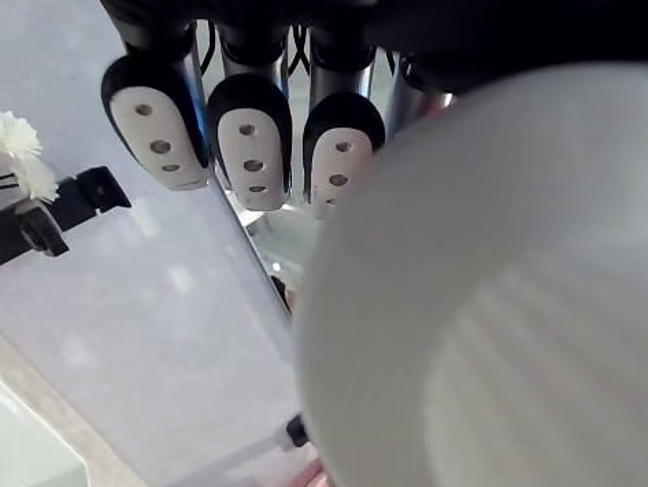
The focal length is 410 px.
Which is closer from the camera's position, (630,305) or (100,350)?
(630,305)

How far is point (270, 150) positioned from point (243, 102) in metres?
0.016

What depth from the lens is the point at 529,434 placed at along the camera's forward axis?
0.197 feet

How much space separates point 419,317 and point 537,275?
0.063 ft

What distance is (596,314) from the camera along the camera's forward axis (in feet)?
0.194

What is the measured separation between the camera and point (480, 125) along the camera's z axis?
0.060m

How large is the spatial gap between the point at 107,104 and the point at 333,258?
5.9cm

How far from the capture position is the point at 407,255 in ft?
0.217

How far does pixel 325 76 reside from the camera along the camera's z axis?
102 mm

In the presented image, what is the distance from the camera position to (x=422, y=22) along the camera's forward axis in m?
0.056

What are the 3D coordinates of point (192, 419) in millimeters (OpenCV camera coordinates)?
(-202, 270, 662)

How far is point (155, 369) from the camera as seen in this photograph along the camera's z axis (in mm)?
618

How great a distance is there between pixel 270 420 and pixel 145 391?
0.222 meters

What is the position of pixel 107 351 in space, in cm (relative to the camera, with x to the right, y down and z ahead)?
(-28.8, 14.4, 57.7)

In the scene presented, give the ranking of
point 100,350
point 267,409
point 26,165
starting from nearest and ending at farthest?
point 26,165
point 100,350
point 267,409

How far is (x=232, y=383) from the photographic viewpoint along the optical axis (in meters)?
0.691

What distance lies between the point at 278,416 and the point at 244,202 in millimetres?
691

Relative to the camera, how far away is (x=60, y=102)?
50.8 cm

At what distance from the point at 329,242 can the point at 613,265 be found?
4.3 cm

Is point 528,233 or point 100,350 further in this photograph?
point 100,350

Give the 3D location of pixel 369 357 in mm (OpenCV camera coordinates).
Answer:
(7, 18, 68)

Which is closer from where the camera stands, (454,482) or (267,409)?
(454,482)

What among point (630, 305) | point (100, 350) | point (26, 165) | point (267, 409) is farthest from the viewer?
point (267, 409)
